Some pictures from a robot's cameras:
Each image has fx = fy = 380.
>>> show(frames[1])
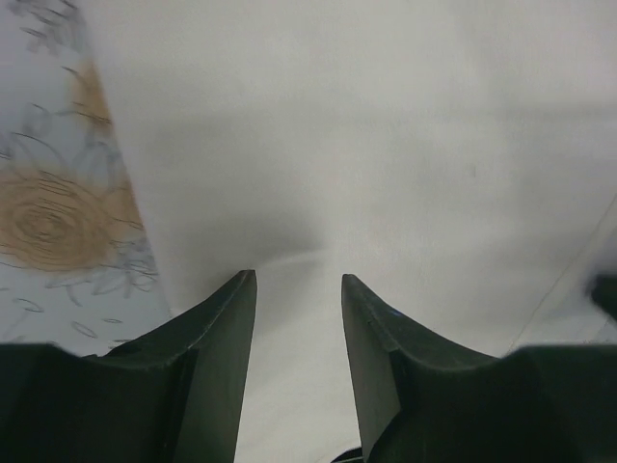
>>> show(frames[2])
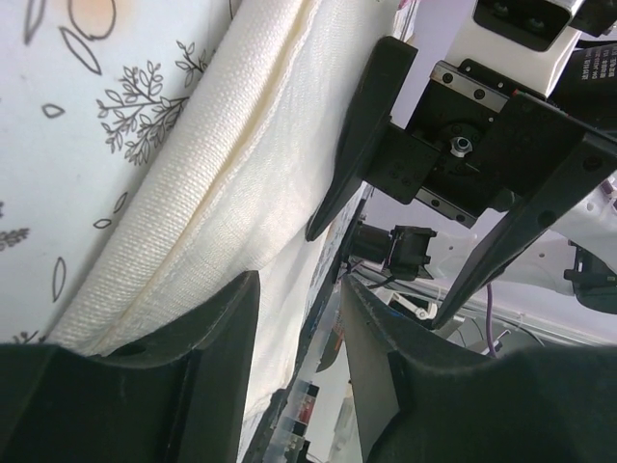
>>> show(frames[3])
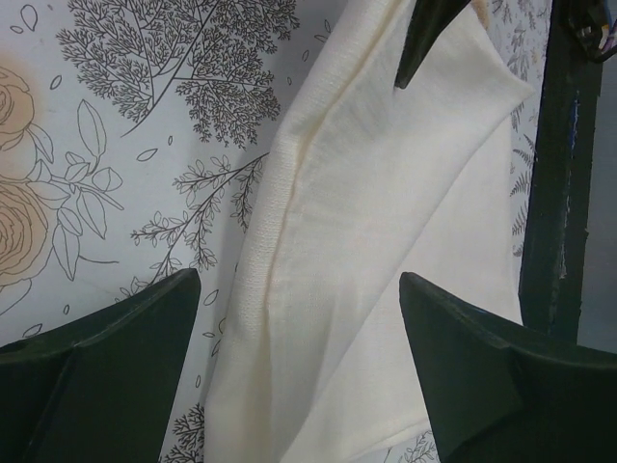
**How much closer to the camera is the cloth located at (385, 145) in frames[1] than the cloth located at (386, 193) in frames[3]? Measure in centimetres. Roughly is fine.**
7

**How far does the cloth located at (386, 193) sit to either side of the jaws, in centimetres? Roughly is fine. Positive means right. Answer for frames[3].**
5

